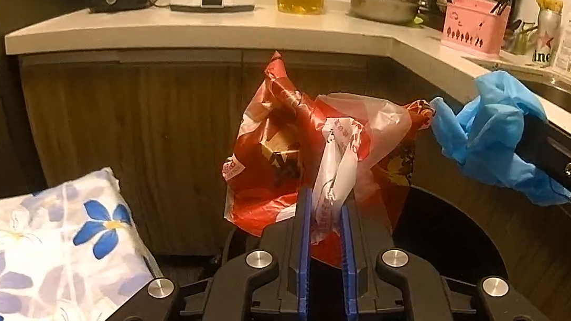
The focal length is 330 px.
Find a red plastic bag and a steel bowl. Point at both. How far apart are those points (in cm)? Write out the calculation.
Red plastic bag: at (276, 153), depth ≈ 12.7 cm
Steel bowl: at (384, 3), depth ≈ 102.5 cm
Offset across the image ≈ 45.0 cm
Depth offset = 102.5 - 12.7 = 89.8 cm
Total distance = sqrt(offset across the image^2 + depth offset^2) = sqrt(45.0^2 + 89.8^2) = 100.4 cm
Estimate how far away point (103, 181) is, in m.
0.36
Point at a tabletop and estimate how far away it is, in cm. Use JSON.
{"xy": [203, 27], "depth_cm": 62.6}
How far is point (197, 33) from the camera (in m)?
0.63
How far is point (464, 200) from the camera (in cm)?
50.2
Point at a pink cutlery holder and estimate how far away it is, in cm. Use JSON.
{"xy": [475, 22], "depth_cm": 68.0}
